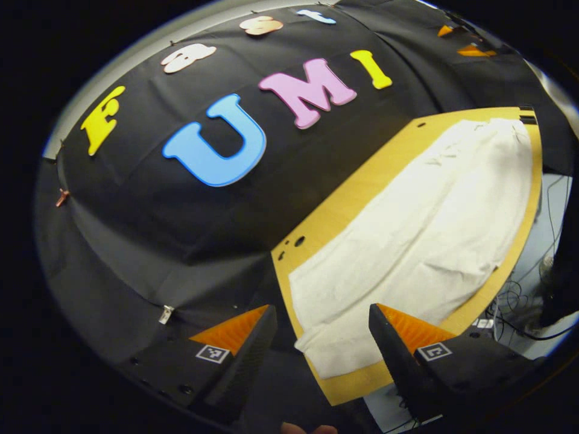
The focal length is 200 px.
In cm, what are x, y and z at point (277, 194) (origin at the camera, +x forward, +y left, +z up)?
(70.7, 4.5, 9.4)

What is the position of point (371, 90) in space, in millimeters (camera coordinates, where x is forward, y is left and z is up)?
(633, -334, 659)

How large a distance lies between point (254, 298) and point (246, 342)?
0.718 metres

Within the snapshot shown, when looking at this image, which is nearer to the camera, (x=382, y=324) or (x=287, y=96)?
(x=382, y=324)

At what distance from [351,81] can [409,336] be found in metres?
0.929

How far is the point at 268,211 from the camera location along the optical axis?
2.366 feet

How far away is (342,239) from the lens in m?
0.506

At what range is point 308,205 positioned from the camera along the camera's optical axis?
767mm

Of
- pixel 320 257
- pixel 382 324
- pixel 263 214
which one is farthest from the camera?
pixel 263 214

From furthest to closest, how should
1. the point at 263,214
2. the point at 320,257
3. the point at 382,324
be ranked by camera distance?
the point at 263,214 → the point at 320,257 → the point at 382,324

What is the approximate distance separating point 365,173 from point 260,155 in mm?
412

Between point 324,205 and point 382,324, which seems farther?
point 324,205

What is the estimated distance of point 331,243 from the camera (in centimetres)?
53.2

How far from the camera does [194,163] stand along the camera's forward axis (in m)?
0.572

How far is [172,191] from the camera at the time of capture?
57.7cm

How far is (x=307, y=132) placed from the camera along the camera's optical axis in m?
0.659

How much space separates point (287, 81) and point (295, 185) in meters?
0.477

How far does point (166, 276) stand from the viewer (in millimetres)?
604

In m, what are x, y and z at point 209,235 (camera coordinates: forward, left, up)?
(0.666, 0.296, -0.074)

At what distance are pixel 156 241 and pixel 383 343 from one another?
76.2 centimetres

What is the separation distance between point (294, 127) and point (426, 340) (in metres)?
0.732

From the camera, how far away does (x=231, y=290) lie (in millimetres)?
700
